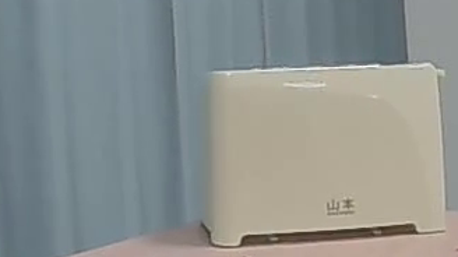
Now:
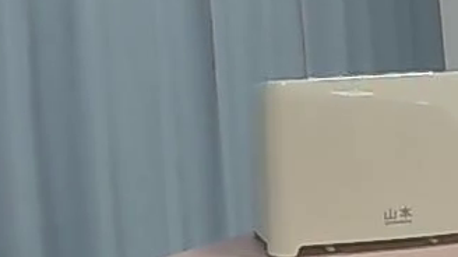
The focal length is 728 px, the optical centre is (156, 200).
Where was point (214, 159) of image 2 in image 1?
[171, 147]
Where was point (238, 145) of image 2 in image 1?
[196, 134]
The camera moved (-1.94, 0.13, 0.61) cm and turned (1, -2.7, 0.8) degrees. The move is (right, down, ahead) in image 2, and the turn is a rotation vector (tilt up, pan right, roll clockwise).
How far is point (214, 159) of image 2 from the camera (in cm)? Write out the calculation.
Match in image 1: (171, 147)
Lens distortion: small
Corrected for the turn = (171, 147) rotated by (-1, 2.7, -0.8) degrees = (205, 159)
Disparity in x = 205 - 214 = -9 px, too small to triangulate
Depth ~ 157.4 cm
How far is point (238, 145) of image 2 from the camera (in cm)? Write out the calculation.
Match in image 1: (196, 134)
Lens distortion: small
Corrected for the turn = (196, 134) rotated by (-1, 2.7, -0.8) degrees = (230, 146)
Disparity in x = 230 - 238 = -8 px, too small to triangulate
Depth ~ 164.0 cm
